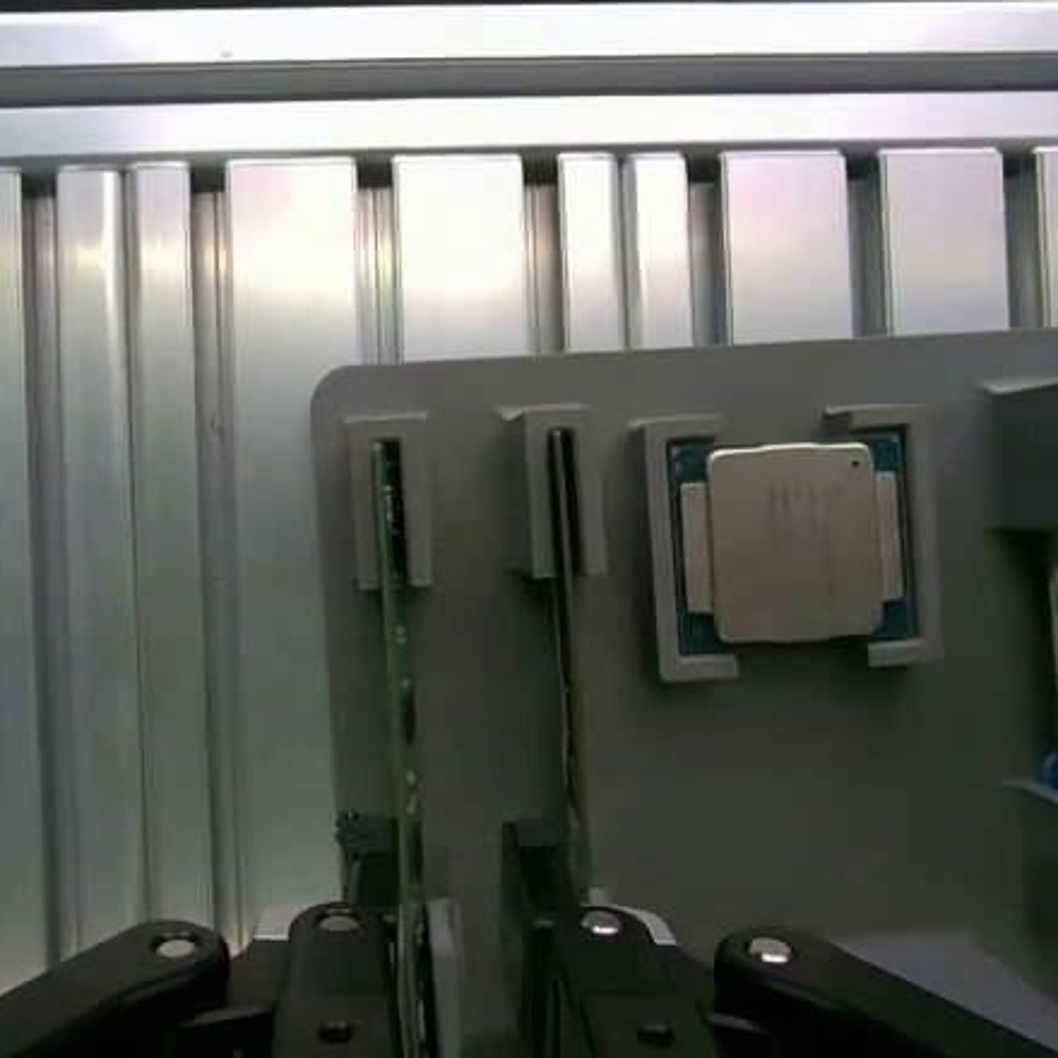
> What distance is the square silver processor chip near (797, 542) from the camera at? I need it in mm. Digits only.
206
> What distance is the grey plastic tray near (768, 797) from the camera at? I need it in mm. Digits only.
220
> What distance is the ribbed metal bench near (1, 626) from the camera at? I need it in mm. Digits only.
220
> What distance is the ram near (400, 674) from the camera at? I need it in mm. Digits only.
200
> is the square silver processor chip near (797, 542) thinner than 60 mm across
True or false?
True.
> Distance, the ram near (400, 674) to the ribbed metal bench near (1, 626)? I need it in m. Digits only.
0.096
